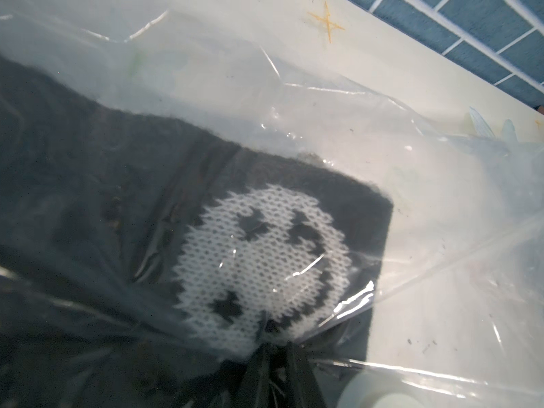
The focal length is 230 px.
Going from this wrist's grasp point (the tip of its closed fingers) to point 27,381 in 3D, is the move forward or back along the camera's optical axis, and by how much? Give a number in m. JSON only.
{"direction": "back", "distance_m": 0.020}

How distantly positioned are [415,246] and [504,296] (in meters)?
0.12

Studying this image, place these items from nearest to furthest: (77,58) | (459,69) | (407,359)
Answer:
1. (77,58)
2. (407,359)
3. (459,69)

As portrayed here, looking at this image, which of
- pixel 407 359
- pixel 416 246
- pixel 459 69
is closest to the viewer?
pixel 407 359

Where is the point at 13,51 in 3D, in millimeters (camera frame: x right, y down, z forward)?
(-105, -58, 99)

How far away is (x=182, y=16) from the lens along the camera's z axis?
13.5 centimetres

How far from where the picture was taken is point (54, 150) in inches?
3.63

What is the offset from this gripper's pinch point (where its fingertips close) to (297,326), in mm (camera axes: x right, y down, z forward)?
(9, -6, 5)

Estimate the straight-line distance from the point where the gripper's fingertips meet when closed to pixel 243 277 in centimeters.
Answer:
3.1

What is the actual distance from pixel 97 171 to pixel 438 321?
224mm

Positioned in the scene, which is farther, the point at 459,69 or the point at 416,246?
the point at 459,69

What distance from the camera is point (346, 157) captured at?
161 mm

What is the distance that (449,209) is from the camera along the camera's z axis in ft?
0.64

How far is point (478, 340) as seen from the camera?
0.566 feet

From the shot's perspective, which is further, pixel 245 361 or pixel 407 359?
pixel 407 359

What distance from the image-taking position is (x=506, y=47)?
0.27m

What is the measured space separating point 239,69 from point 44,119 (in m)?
0.10

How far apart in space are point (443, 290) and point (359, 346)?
0.299ft

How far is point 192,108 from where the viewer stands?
0.12 m

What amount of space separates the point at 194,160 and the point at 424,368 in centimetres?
18.9

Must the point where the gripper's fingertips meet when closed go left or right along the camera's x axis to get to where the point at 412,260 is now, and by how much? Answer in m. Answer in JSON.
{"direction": "right", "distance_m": 0.101}

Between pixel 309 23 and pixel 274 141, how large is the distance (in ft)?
0.33

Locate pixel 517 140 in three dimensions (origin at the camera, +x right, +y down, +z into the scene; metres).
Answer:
(0.306, -0.073, 0.282)

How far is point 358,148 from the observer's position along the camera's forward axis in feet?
0.55

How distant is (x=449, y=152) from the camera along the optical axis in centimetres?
21.7

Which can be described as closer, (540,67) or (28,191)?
(28,191)

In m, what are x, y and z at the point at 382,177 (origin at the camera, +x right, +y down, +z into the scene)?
(0.083, -0.018, 0.170)
